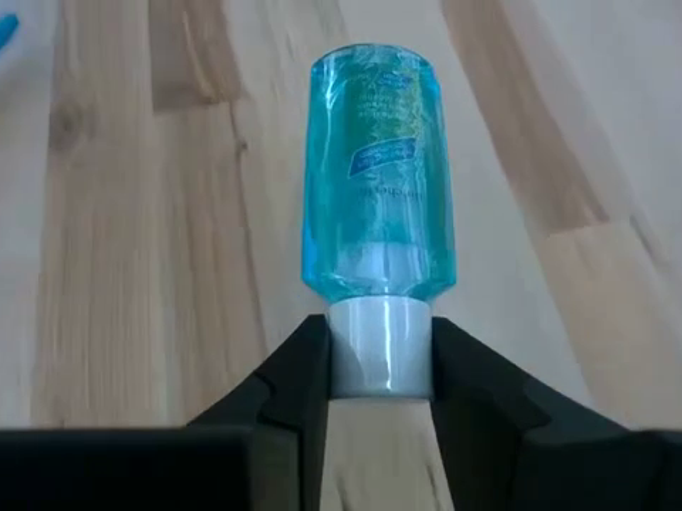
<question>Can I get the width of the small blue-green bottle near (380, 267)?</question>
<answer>1.3 in</answer>
